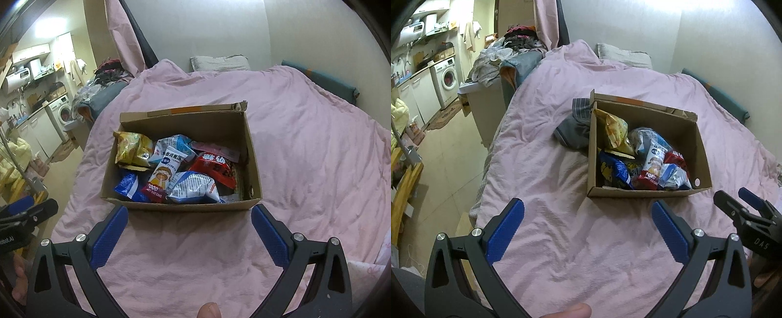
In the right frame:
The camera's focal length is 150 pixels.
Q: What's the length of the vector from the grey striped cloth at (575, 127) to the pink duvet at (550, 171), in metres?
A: ~0.142 m
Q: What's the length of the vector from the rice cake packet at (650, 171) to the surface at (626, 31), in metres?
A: ~1.718 m
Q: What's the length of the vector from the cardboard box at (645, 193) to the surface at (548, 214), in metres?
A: ~0.180 m
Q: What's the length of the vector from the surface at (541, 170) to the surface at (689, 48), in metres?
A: ~1.905 m
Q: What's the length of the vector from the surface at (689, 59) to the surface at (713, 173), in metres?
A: ~1.537 m
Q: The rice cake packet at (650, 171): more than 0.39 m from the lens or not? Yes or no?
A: no
